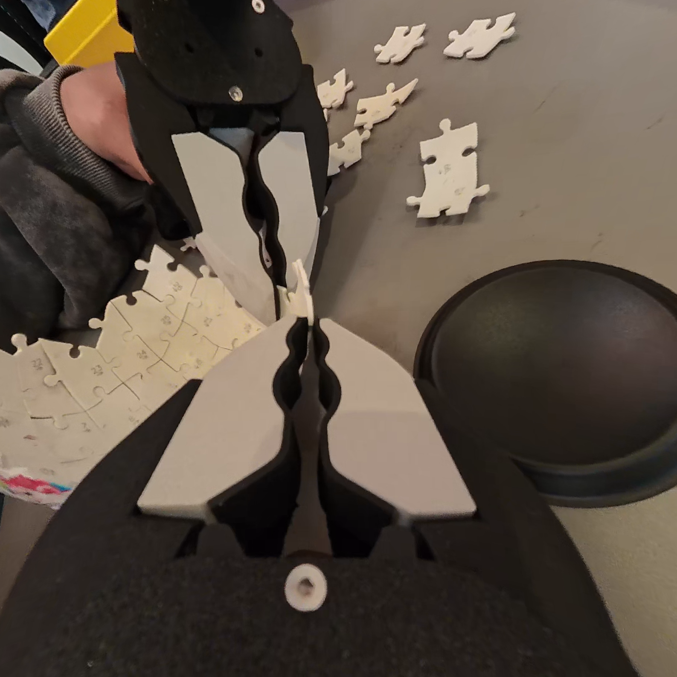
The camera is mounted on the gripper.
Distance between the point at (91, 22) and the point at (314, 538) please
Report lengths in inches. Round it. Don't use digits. Twenty-four inches
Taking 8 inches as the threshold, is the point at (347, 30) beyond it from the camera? Yes
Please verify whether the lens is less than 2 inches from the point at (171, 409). No
